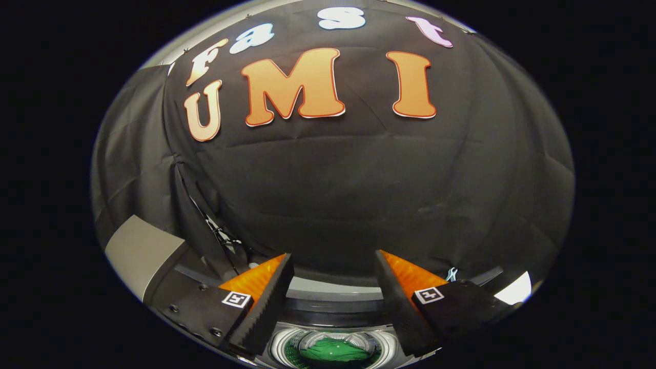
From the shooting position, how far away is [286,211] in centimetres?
77.6

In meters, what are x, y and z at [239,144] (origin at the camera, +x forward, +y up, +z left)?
(0.621, 0.232, 0.404)

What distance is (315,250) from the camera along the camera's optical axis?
0.899m

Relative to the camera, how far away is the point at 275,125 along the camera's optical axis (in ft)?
1.796

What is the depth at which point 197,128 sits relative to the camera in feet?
1.979

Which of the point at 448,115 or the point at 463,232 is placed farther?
the point at 463,232

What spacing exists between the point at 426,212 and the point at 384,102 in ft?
1.767

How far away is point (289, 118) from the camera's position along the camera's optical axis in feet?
1.720

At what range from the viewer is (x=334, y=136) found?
21.33 inches

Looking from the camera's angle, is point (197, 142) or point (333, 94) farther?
point (197, 142)

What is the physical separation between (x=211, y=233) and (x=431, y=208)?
1346 mm

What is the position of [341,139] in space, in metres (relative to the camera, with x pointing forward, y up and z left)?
(0.545, 0.201, -0.029)

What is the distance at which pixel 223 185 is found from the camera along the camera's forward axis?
808 millimetres

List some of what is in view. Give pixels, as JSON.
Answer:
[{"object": "washing machine", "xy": [328, 307]}, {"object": "pale ring", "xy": [279, 345]}]

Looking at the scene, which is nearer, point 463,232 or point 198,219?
point 463,232

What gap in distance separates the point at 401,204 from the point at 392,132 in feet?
1.072

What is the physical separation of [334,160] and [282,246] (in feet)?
2.348

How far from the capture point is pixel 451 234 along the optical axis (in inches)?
27.48
